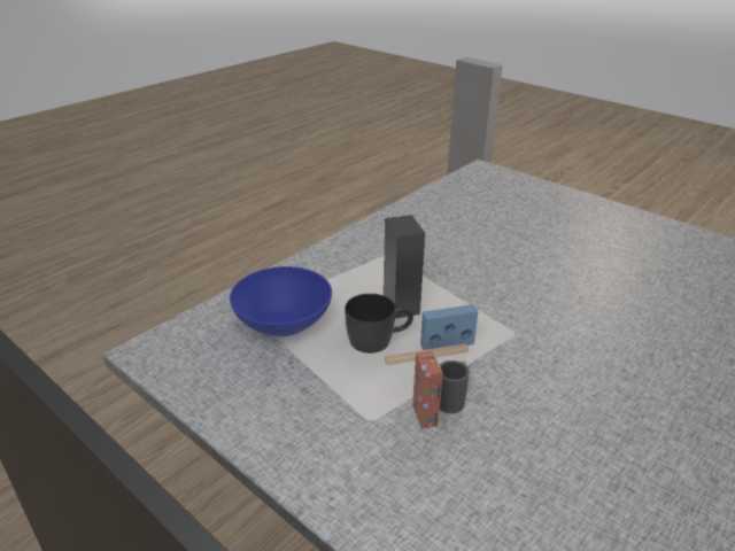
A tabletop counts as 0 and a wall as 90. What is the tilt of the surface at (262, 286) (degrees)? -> ~56°
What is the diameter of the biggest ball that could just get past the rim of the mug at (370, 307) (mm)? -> ~81 mm
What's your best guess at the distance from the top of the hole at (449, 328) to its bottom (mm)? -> ~11 mm
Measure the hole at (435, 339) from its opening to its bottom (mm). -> ~14 mm
